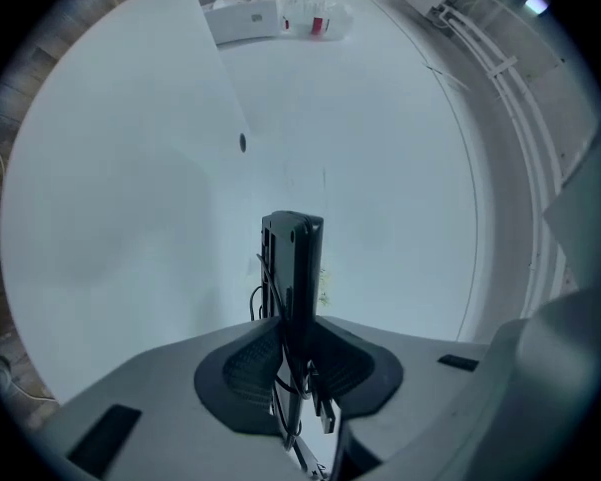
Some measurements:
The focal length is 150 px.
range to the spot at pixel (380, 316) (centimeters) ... 65.5
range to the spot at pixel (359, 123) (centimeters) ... 59.8
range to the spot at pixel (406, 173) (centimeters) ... 62.3
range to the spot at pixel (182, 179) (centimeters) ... 20.5
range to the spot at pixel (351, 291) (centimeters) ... 64.0
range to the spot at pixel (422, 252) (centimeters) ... 65.0
